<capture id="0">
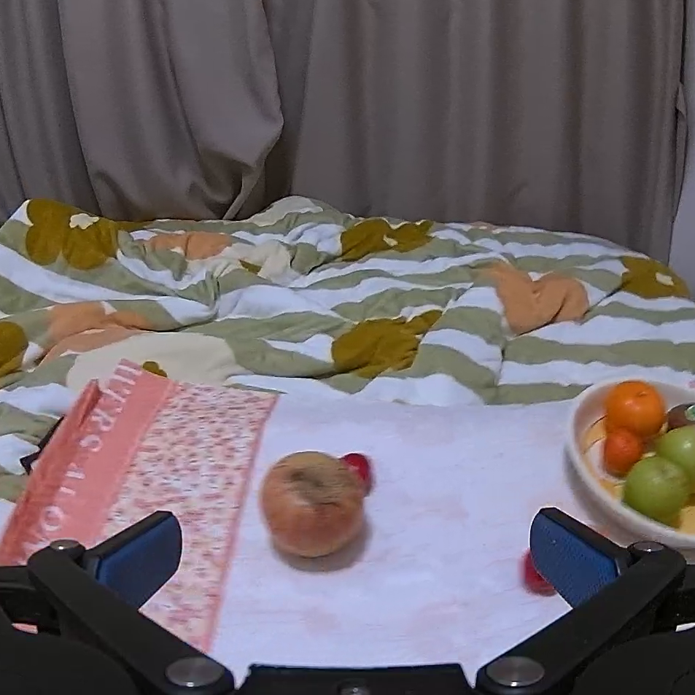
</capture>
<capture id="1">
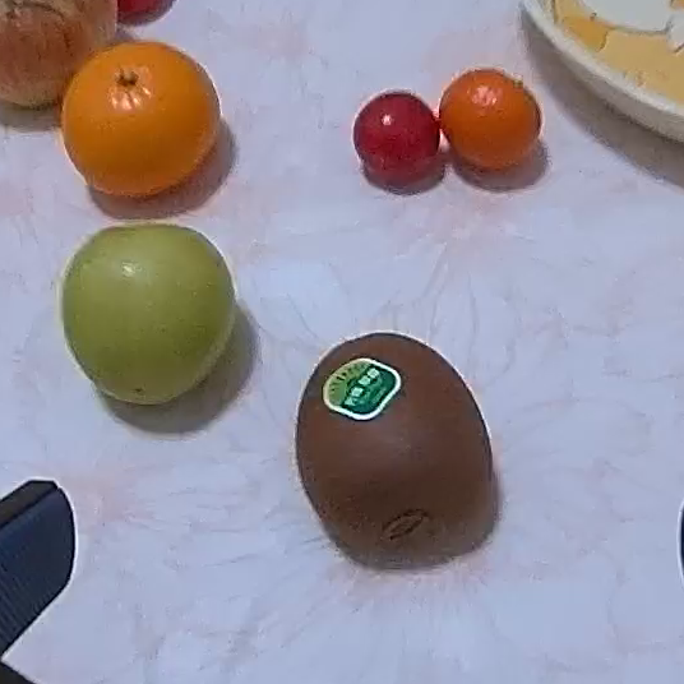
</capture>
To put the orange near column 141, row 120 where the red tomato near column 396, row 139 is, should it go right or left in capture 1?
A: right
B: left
A: right

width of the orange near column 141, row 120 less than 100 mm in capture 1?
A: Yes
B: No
A: Yes

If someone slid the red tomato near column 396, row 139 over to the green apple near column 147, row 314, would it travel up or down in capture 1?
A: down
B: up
A: down

